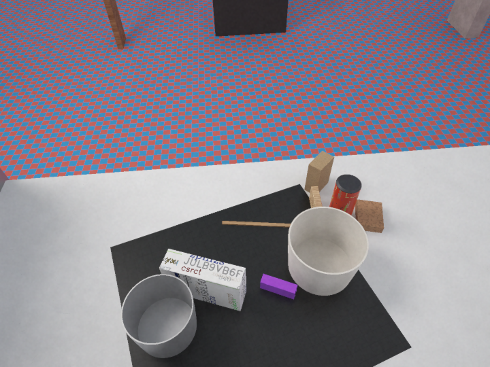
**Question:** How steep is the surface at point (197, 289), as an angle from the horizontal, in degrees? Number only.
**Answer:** 90

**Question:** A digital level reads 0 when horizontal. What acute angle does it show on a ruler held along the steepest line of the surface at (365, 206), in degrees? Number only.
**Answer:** 0

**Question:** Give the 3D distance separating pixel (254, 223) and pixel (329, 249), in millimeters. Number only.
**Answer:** 178

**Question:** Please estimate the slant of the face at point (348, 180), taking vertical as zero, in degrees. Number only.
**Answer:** 90

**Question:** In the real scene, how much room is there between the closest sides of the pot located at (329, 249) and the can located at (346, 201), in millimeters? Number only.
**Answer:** 32

